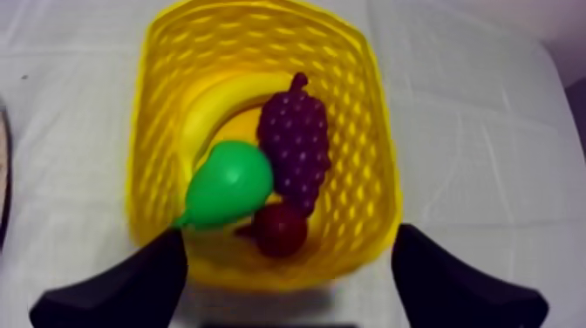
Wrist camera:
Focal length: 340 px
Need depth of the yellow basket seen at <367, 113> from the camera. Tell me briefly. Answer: The depth of the yellow basket seen at <367, 113> is 27.0 centimetres.
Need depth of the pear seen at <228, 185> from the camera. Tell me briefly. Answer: The depth of the pear seen at <228, 185> is 23.5 centimetres.
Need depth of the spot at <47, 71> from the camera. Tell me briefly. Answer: The depth of the spot at <47, 71> is 27.6 centimetres.
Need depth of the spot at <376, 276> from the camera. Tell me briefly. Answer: The depth of the spot at <376, 276> is 30.9 centimetres.
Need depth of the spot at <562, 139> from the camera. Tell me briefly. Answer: The depth of the spot at <562, 139> is 48.9 centimetres.
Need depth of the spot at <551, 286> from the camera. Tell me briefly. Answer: The depth of the spot at <551, 286> is 37.6 centimetres.
